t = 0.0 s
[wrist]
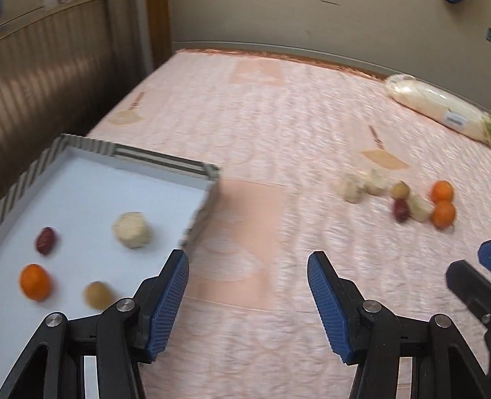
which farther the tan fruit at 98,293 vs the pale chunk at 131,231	the pale chunk
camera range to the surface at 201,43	67.6 cm
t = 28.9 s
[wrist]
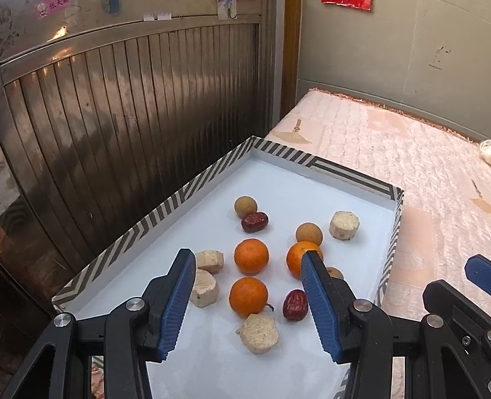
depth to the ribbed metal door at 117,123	30.5 cm
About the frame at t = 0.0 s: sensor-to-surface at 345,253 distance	21.9 cm
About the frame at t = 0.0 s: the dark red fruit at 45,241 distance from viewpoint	18.8 cm
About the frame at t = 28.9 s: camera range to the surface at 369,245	25.7 cm
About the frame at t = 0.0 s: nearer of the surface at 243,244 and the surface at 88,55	the surface at 243,244
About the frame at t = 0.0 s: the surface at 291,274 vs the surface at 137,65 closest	the surface at 291,274
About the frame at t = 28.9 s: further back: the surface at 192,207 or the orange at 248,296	the surface at 192,207
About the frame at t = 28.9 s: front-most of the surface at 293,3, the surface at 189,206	the surface at 189,206
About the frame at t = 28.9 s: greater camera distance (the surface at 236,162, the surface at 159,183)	the surface at 159,183
